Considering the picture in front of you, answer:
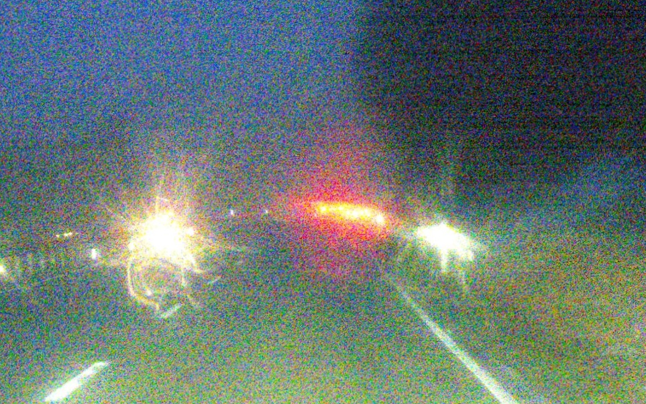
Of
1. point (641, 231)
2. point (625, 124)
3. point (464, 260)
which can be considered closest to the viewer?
point (641, 231)

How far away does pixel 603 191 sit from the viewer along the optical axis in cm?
3700

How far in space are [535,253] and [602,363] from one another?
16932 millimetres

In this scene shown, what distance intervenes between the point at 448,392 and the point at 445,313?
11.2 m

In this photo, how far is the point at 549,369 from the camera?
1747 cm

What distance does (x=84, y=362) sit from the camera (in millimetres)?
19974

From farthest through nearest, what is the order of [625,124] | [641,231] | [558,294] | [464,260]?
[625,124] → [464,260] → [641,231] → [558,294]

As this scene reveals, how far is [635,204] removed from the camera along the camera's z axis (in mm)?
31957

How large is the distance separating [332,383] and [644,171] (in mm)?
19904

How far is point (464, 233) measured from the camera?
1506 inches

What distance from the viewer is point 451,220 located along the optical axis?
38437mm

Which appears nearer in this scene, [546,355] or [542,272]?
[546,355]

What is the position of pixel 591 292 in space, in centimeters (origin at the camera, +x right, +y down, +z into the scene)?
(309, 103, 2408)

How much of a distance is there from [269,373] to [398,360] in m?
1.67

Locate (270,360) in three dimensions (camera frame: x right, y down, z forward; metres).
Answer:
(-0.50, 1.51, 20.06)

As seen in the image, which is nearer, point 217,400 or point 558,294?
point 217,400

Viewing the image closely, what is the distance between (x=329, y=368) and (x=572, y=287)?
27.4 ft

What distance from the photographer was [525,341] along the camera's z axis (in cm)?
2101

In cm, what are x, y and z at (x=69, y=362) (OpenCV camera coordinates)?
(-230, 144, 1897)

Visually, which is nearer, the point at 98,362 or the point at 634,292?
the point at 98,362

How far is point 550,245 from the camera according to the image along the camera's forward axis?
34678mm

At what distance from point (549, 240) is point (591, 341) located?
610 inches

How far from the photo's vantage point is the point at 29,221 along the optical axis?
40111 millimetres
